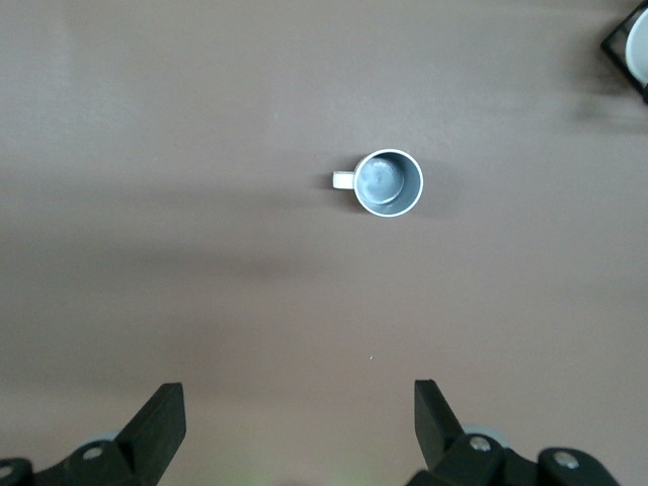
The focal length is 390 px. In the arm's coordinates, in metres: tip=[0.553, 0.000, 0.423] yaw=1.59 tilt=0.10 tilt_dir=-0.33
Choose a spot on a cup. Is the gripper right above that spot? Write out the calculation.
Cup: at (386, 181)
Spot straight below the gripper: (326, 225)
Offset right in the picture ≈ 0.086 m
Offset up in the picture ≈ 0.063 m
Picture right, in the arm's axes = (cos(yaw), sin(yaw)) = (cos(1.59), sin(1.59)) = (-0.019, 1.000)
Picture up, in the arm's axes = (-sin(yaw), cos(yaw)) = (-1.000, -0.019)
Move = offset right × picture right + offset up × picture up = 0.086 × (-0.019, 1.000) + 0.063 × (-1.000, -0.019) = (-0.065, 0.085) m
Target = tip + move = (0.553, 0.000) + (-0.065, 0.085) = (0.488, 0.085) m
Distance to move = √((-0.065)² + 0.085²) = 0.107 m
Lined up (within 0.02 m)? 0.107 ≥ 0.02, so no
